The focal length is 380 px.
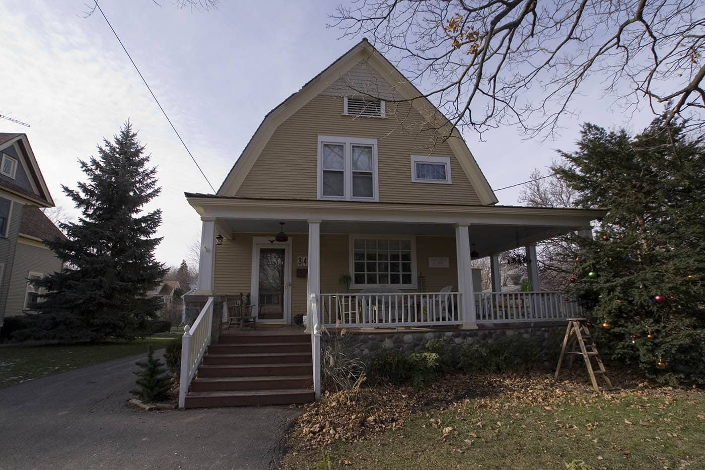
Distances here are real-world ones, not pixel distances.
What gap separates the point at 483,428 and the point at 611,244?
4387 millimetres

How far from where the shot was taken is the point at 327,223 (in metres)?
8.50

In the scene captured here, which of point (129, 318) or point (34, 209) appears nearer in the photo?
point (129, 318)

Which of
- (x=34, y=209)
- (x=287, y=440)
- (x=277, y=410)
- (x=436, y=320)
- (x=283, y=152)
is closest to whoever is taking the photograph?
(x=287, y=440)

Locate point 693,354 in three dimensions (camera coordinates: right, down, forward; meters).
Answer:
(5.33, 1.88, 5.92)

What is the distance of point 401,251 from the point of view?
1002 centimetres

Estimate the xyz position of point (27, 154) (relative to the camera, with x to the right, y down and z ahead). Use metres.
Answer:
(-13.10, -3.23, 15.25)

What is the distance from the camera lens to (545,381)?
646 centimetres

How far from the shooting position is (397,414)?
193 inches

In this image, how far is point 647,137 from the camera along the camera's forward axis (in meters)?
7.27

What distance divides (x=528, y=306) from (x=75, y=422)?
8.07 m

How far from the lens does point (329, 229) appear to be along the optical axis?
941 centimetres

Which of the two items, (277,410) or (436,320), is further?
(436,320)

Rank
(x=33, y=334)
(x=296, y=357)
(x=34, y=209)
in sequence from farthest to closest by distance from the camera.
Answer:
(x=34, y=209) > (x=33, y=334) > (x=296, y=357)

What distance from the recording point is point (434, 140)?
7.46 m

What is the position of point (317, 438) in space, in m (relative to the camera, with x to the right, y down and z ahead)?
(-0.39, 2.28, 4.24)

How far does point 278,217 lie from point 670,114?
6373 millimetres

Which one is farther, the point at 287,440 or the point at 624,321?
the point at 624,321

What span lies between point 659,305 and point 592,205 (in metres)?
2.90

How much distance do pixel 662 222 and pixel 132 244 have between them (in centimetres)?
1487

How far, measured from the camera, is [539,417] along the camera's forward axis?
15.9ft

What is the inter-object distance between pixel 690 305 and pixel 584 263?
61.5 inches

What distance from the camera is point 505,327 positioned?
7.62 m
